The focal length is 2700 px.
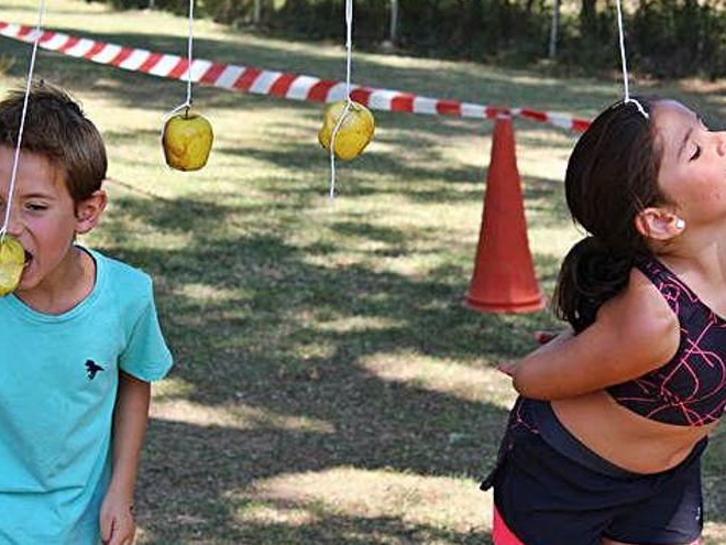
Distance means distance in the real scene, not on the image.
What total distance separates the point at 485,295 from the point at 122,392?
6.71m

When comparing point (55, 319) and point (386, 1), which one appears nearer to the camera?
point (55, 319)

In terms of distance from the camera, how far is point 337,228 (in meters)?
13.8

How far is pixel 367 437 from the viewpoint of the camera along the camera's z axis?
9.08 meters

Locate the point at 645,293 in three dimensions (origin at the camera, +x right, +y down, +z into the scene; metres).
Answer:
(0.49, 0.04, 4.68)

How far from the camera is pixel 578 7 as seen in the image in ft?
94.3

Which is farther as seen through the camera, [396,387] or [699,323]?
[396,387]

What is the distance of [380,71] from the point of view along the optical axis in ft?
85.4

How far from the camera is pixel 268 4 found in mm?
32197

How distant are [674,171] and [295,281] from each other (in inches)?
298

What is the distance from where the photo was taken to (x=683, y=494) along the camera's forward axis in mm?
5144

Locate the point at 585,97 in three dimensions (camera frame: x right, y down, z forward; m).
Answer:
(1.97, -1.55, 23.84)

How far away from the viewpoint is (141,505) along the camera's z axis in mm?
7901

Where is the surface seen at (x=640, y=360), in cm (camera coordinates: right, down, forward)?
(48, 15, 465)

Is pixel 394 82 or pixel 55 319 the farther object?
pixel 394 82

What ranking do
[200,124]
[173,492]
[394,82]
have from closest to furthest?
[200,124] → [173,492] → [394,82]

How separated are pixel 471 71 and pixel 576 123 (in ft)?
44.9

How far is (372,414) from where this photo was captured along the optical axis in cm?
948

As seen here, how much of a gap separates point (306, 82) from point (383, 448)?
17.6 ft

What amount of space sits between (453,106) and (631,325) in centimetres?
898

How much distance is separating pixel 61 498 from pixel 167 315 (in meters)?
6.33

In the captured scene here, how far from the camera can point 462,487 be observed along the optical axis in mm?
8232

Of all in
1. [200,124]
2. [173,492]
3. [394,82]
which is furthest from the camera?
[394,82]
